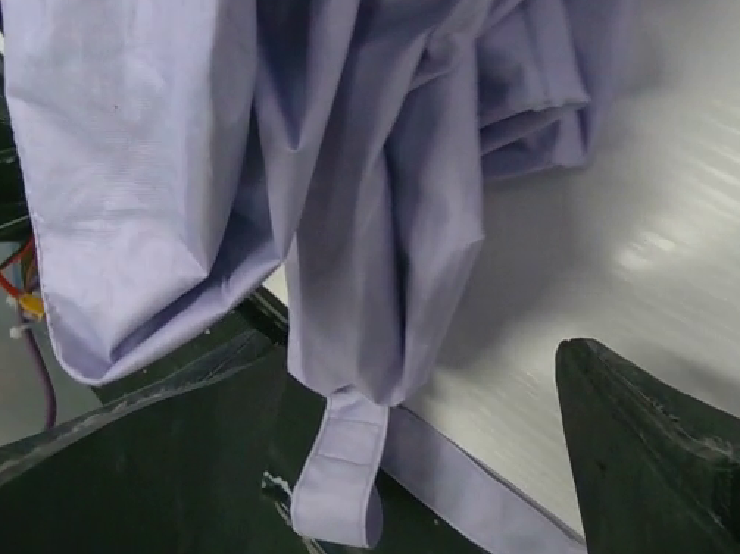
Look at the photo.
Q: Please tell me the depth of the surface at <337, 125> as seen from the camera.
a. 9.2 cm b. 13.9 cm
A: b
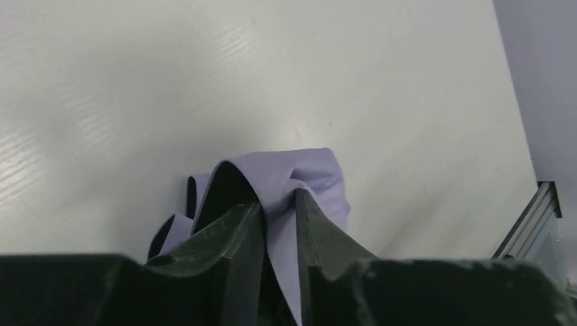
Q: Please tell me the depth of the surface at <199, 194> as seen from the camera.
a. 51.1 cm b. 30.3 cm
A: b
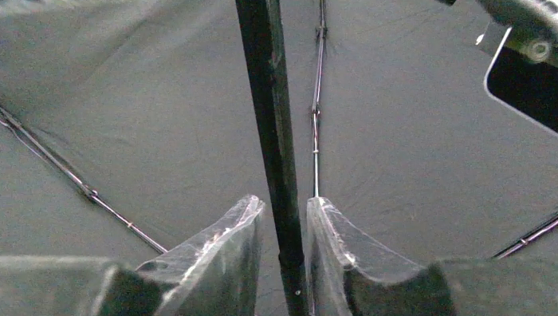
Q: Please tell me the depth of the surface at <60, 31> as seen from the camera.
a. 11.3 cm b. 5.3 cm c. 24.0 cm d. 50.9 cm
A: d
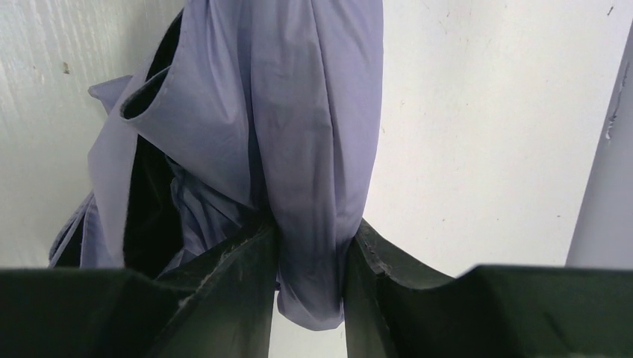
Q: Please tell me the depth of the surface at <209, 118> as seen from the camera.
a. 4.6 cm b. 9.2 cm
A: b
